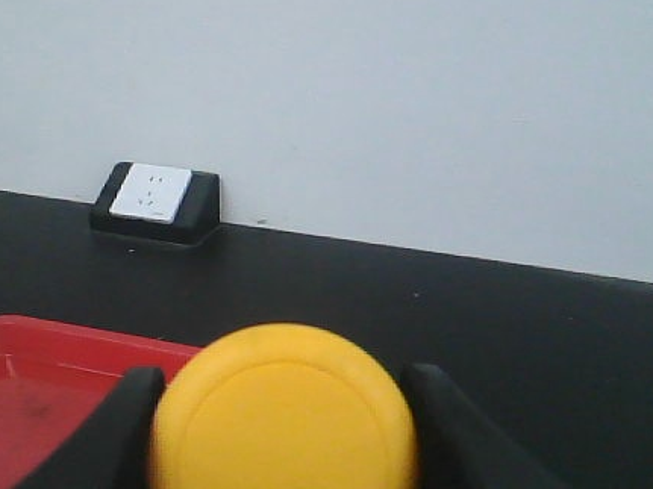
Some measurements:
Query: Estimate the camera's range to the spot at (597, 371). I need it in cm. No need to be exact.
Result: 71 cm
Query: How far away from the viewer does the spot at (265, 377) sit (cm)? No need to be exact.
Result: 11 cm
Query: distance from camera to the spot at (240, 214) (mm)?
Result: 999 mm
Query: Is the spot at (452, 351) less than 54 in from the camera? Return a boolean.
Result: true
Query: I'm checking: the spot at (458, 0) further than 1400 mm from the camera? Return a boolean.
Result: false
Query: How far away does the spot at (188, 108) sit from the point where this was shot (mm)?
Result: 960 mm
